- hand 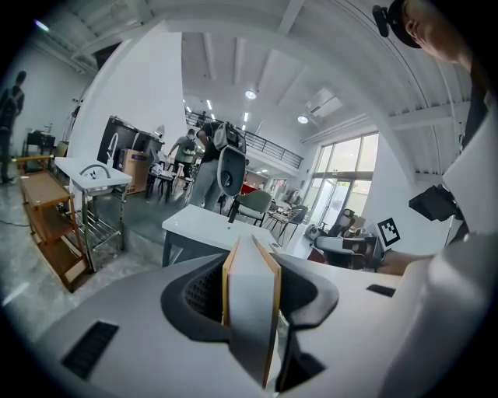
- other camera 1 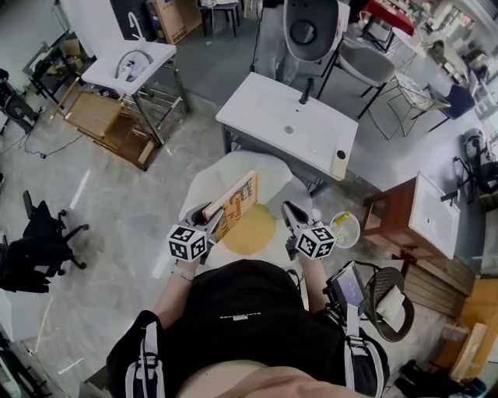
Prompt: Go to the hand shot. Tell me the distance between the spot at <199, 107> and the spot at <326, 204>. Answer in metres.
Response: 8.12

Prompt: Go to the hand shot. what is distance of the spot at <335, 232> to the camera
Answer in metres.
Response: 2.33

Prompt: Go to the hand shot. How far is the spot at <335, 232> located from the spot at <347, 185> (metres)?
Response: 2.81

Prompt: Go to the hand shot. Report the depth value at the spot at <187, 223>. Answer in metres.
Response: 0.63

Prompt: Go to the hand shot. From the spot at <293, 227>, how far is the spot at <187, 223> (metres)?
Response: 2.66

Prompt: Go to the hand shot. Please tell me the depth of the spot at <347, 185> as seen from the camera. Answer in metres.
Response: 3.90

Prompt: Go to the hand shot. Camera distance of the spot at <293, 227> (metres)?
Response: 2.75

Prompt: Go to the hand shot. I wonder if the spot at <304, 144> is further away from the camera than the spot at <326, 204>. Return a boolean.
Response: True

